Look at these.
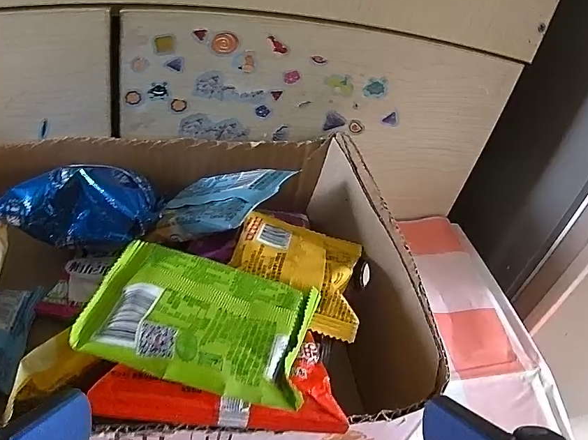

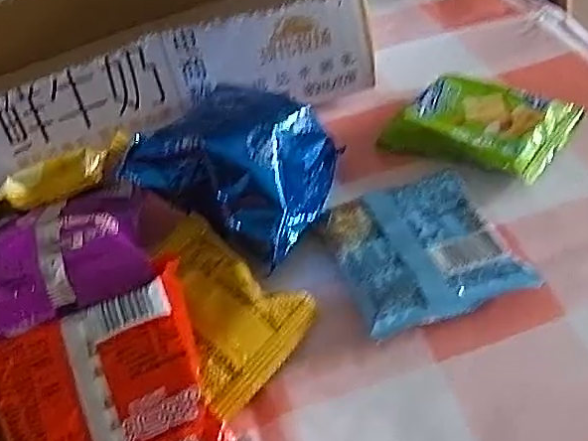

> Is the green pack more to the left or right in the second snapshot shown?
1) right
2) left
1)
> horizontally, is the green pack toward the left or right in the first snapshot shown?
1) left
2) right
1)
